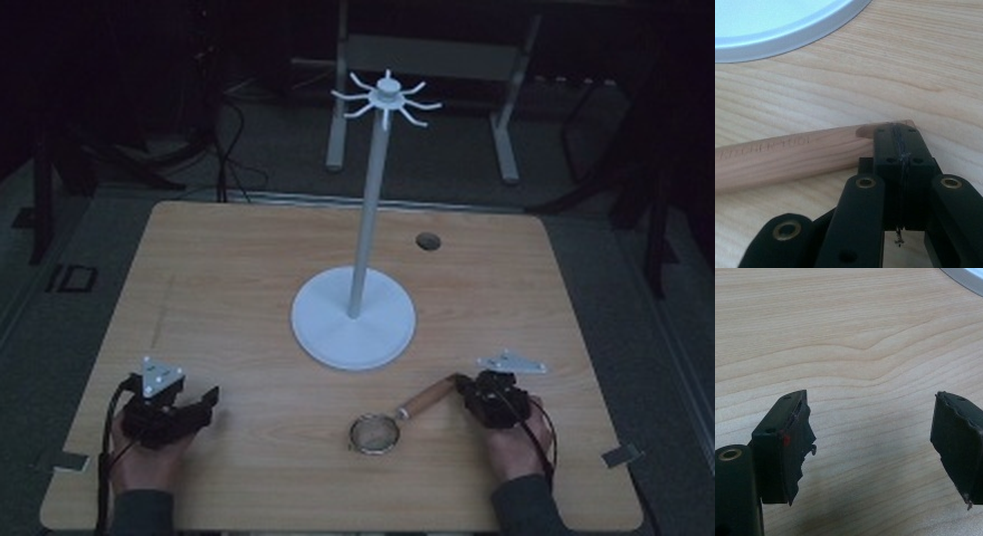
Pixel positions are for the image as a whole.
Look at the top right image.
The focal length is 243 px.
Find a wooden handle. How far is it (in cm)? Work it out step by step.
Position in the image: (756, 160)
Endpoints: (755, 141), (763, 185)
Apparent size = sqrt((763 - 755)^2 + (185 - 141)^2) = 45 px
Physical size ≈ 2.1 cm
Distance = focal length * physical size / apparent size = 243 * 2.1 / 45 = 11.3 cm
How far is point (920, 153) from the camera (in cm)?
8.2
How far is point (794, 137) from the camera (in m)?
0.117
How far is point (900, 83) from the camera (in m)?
0.144
